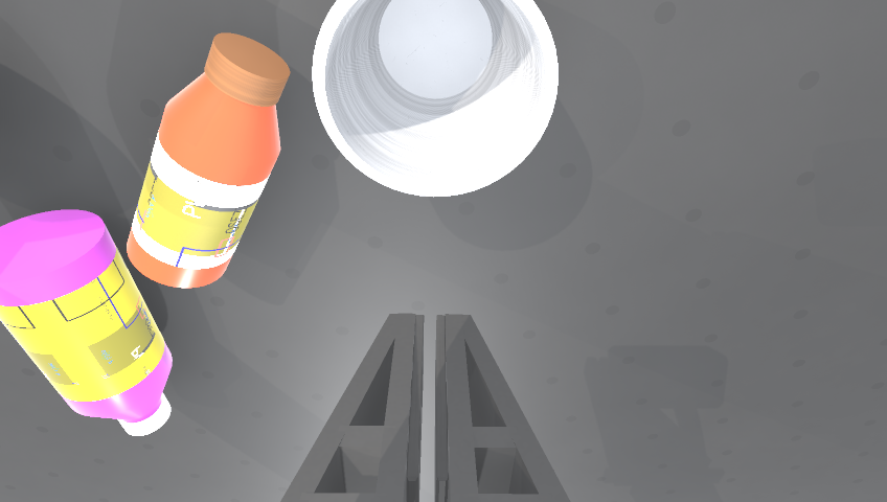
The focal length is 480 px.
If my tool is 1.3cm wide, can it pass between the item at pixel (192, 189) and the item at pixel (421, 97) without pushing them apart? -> yes
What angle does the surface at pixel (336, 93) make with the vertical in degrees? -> 8°
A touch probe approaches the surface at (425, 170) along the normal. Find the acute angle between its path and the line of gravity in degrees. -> 82°
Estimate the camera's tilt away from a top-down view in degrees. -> 39°
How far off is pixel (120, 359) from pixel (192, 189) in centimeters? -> 13.5cm
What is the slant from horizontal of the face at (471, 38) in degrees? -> 0°
